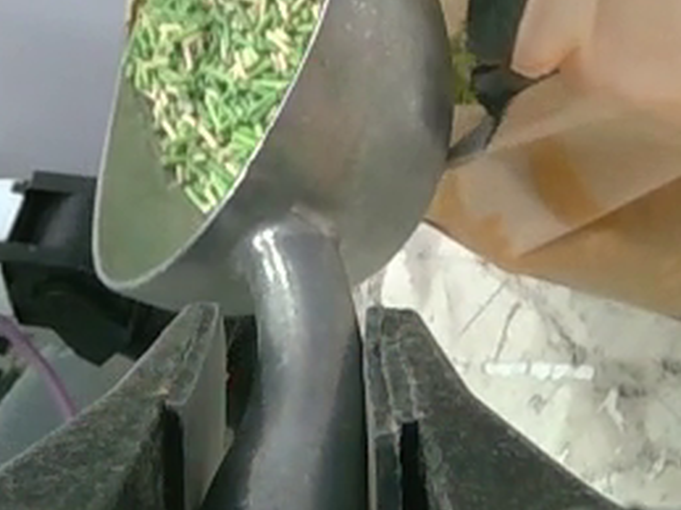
camera to the point at [519, 361] distance pls
Round it.
The distance from the camera to the point at [519, 361] is 0.41 m.
Where along the depth axis is the point at [306, 298], counting from the camera? Round it.
From the look of it, the point at [306, 298] is 0.14 m from the camera.
How far from the camera would you say the point at [679, 219] is? Round it.
The depth of the point at [679, 219] is 0.27 m.
I want to know how far the point at [398, 385] is from the camera. Round it.
The estimated depth of the point at [398, 385] from the camera is 0.11 m.
Between the point at [174, 424] and the point at [119, 153], which is further from where the shot was taken?
For the point at [119, 153] versus the point at [174, 424], the deeper object is the point at [119, 153].
Tell me how far it is between the point at [398, 385] and the point at [256, 161]. Round it.
Between the point at [398, 385] and the point at [256, 161], the distance is 0.05 m.
Could you work out the distance between the point at [119, 153] and the point at [306, 298]? Round it.
Going straight from the point at [119, 153] to the point at [306, 298] covers 0.09 m.
What's the depth to the point at [256, 161]? Round it.
The estimated depth of the point at [256, 161] from the camera is 0.15 m.
